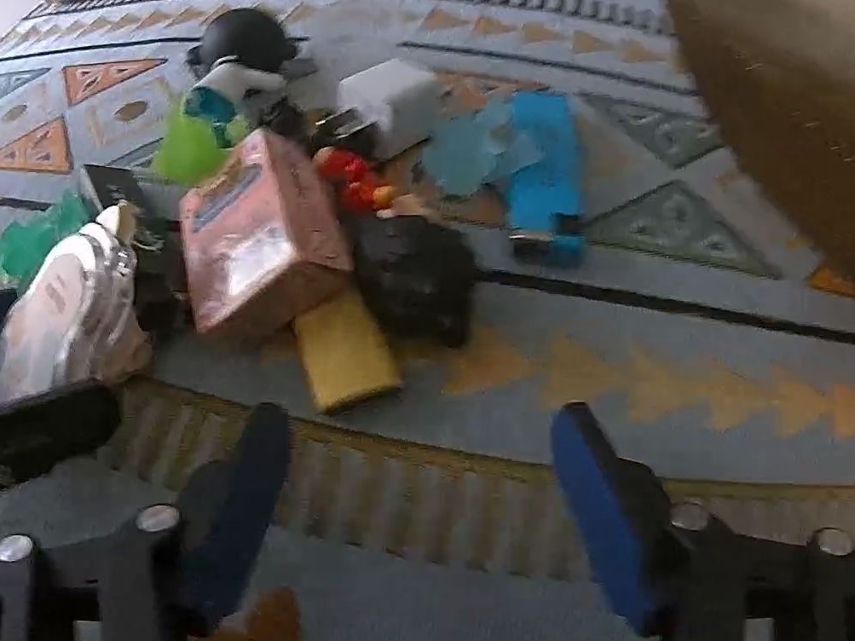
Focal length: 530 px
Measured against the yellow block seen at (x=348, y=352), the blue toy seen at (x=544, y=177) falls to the right in the image.
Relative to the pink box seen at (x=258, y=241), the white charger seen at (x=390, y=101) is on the right in the image.
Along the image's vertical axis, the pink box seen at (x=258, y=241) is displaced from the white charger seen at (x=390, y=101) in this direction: down.
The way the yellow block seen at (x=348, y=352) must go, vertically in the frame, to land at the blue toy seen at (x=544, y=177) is up.
